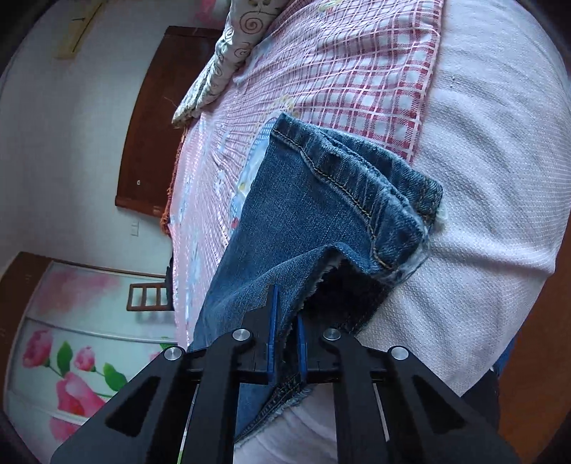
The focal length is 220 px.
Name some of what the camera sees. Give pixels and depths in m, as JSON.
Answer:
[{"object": "pants", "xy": [314, 214], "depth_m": 0.119}]

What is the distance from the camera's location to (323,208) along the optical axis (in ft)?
0.373

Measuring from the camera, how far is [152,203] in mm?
1743

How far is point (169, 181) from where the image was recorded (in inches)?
67.03

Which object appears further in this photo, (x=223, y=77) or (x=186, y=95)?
(x=186, y=95)

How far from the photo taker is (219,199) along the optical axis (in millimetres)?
334

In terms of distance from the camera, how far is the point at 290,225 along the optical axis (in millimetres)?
136

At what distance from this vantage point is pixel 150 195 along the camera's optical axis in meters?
1.705

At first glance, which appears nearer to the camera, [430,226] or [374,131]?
[430,226]

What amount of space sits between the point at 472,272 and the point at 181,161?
1.477 m

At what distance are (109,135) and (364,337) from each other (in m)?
2.282

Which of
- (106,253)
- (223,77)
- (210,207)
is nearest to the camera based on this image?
(210,207)

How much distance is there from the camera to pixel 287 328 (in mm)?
93

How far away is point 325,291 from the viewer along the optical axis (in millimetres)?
107

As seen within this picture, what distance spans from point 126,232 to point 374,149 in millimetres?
2398

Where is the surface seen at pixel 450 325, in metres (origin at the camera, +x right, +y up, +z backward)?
(0.066, -0.035, -0.065)

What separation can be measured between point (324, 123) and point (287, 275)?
0.100 meters

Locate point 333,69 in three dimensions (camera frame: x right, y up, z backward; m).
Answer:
(0.035, 0.125, -0.124)
